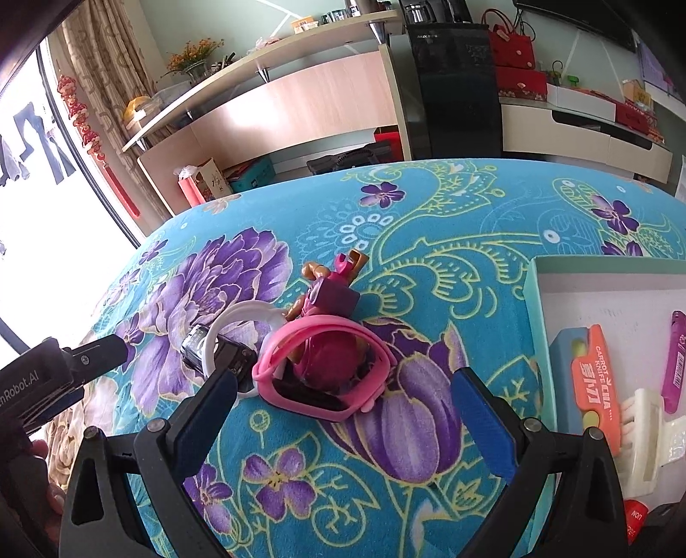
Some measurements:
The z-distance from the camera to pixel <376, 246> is 0.196 m.
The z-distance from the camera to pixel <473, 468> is 0.091 m.
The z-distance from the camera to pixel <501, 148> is 0.857 m.
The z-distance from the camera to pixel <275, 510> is 0.098 m.
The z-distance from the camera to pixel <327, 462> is 0.113 m.
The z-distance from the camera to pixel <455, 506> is 0.082 m.
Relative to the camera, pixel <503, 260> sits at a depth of 0.156 m.
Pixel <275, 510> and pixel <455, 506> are 0.088 m apart.
